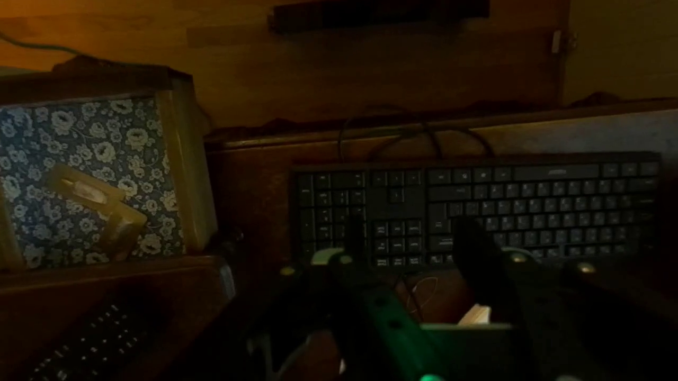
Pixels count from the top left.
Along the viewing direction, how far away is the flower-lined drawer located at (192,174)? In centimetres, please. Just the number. 38.0
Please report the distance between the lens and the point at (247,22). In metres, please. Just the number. 1.254
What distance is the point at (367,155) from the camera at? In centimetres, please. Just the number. 45.0
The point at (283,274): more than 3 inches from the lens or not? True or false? True
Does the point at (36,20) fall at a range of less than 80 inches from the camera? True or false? True
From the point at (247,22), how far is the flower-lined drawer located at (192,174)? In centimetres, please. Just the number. 103.4
